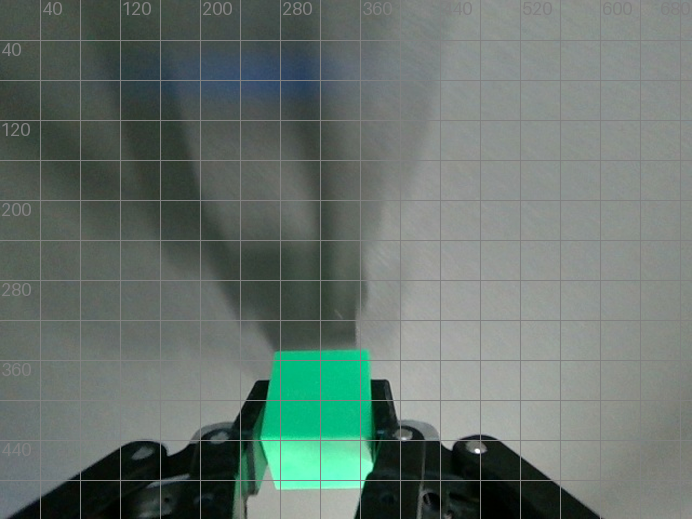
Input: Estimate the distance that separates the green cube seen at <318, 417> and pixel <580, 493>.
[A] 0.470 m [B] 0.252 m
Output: [B]
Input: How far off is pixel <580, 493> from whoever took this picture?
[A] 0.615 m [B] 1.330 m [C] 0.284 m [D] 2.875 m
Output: [C]
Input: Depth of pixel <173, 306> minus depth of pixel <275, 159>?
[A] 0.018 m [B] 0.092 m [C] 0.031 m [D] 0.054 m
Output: [C]
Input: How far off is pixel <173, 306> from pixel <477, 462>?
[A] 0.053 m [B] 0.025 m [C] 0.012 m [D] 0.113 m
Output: [D]
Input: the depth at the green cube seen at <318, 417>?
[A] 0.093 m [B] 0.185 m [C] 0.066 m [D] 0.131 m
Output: [D]
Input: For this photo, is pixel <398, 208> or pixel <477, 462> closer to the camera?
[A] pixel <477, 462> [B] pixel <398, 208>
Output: [A]
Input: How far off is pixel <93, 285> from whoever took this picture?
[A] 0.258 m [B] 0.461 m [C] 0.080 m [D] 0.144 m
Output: [D]
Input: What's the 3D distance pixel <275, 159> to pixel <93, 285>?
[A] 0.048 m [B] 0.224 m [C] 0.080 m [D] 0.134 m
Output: [C]
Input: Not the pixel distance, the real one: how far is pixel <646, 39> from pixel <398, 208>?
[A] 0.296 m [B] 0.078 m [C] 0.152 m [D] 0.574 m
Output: [B]
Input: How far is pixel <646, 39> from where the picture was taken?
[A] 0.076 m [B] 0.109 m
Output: [B]
